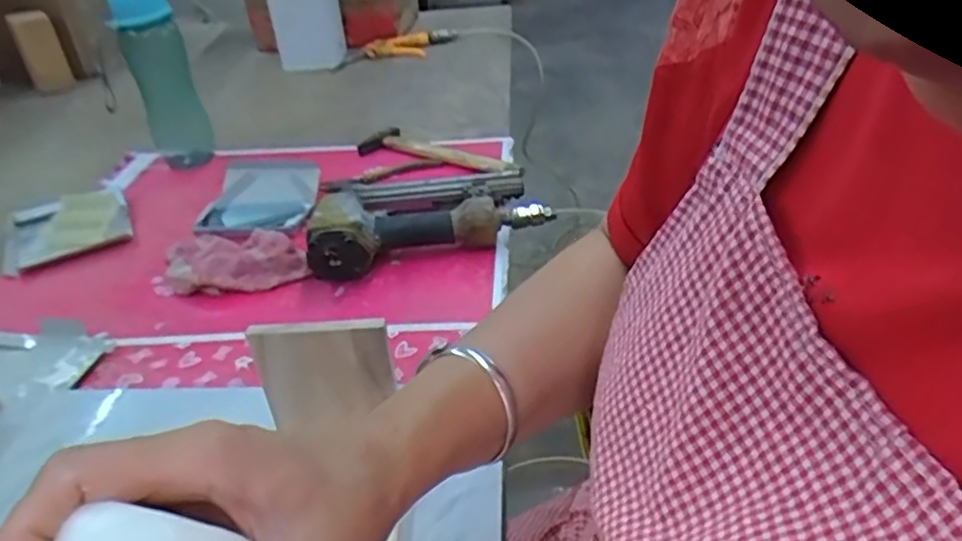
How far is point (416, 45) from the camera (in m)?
1.333
